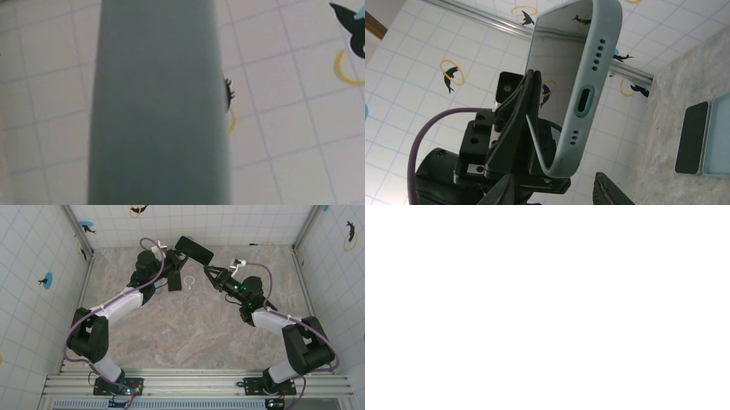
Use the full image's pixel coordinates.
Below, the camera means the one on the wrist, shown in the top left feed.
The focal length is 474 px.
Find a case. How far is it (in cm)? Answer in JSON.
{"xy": [160, 69], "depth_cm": 5.0}
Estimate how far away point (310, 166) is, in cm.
67.2
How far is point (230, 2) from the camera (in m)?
0.738
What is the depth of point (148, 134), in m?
0.047
